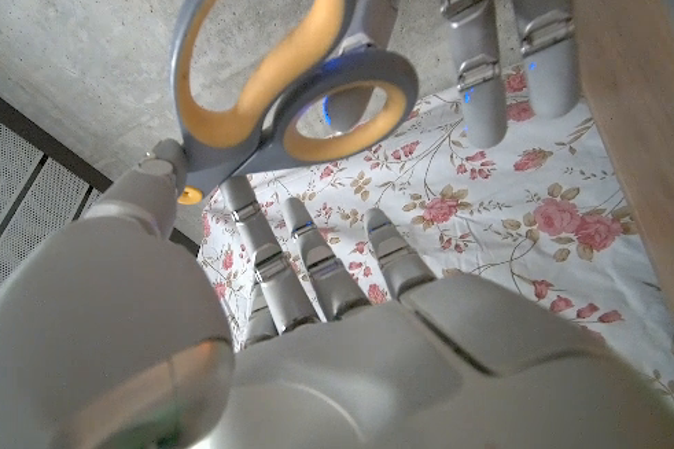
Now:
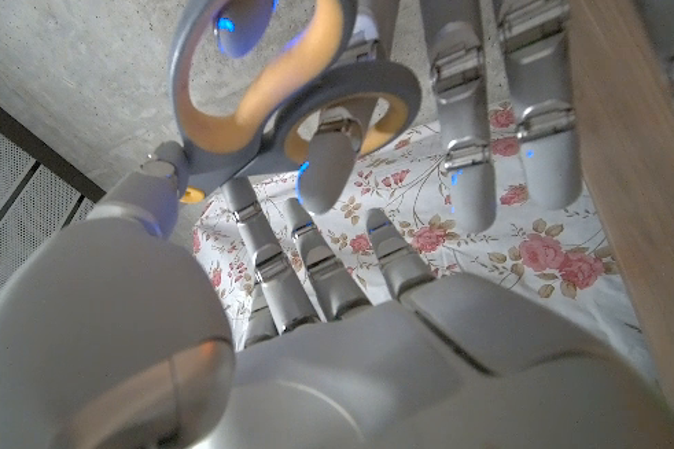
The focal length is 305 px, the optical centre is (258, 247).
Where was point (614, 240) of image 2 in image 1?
[633, 200]
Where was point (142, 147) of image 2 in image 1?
[146, 134]
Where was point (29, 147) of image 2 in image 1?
[36, 140]
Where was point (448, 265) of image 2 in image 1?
[460, 235]
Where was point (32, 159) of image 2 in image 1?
[39, 152]
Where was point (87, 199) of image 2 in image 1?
[95, 190]
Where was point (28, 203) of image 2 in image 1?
[37, 198]
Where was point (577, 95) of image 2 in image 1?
[595, 52]
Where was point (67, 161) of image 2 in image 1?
[74, 152]
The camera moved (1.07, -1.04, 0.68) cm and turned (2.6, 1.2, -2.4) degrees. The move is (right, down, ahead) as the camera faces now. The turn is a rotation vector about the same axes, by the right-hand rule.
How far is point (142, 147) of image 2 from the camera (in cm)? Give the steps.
Match in image 1: (146, 134)
Lens distortion: small, but non-square pixels can throw off triangulation
Depth ≈ 113.8 cm
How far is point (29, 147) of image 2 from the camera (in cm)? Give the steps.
Match in image 1: (36, 140)
Lens distortion: small, but non-square pixels can throw off triangulation
Depth ≈ 117.8 cm
